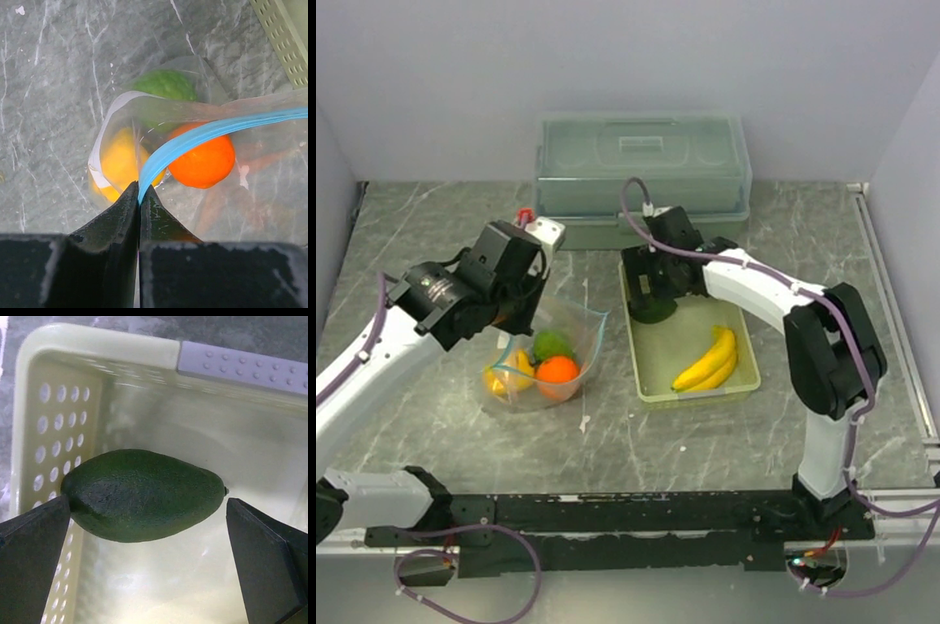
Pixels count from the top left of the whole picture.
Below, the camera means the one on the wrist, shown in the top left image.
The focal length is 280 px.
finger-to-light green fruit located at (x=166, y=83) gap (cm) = 17
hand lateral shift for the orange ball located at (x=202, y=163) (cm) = 5 to the right
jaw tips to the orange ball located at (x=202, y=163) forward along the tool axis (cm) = 8
